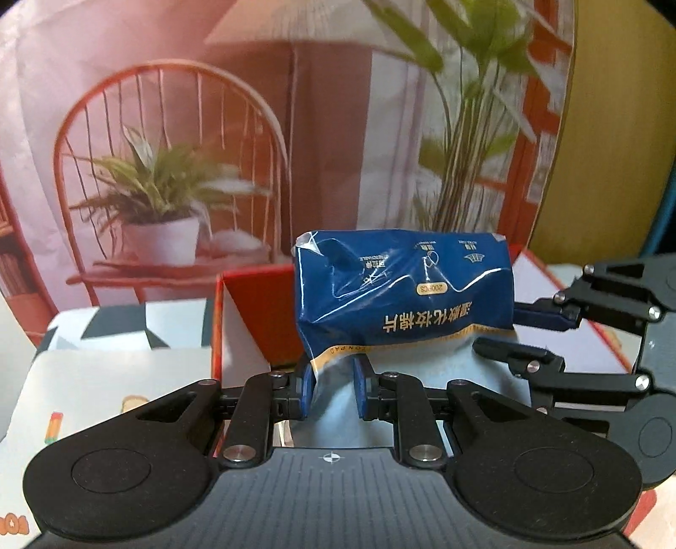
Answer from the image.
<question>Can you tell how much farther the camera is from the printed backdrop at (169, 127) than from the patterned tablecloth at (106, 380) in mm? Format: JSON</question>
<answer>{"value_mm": 75}</answer>
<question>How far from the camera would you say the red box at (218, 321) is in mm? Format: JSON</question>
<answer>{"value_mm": 195}</answer>
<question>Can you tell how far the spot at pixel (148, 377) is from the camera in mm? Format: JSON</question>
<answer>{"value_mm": 286}</answer>
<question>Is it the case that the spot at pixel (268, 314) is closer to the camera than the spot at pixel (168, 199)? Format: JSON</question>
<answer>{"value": true}</answer>
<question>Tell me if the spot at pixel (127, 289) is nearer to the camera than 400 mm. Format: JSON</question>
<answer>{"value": false}</answer>
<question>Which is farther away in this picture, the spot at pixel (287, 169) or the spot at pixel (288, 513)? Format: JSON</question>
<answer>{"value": "spot at pixel (287, 169)"}</answer>
